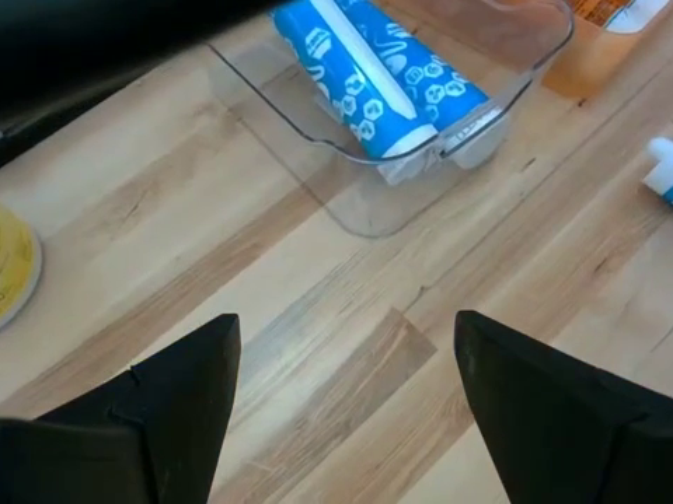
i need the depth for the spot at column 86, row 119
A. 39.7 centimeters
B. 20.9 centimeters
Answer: A
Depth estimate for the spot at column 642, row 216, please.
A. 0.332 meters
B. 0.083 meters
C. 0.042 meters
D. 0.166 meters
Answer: A
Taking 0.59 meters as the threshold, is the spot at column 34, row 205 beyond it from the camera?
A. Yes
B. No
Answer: B
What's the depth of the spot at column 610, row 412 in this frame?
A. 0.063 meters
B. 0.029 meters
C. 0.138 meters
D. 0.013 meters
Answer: A
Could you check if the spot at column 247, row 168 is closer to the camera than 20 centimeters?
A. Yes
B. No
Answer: B
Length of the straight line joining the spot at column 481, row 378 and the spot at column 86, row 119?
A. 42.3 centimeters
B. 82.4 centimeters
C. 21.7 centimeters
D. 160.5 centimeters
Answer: A
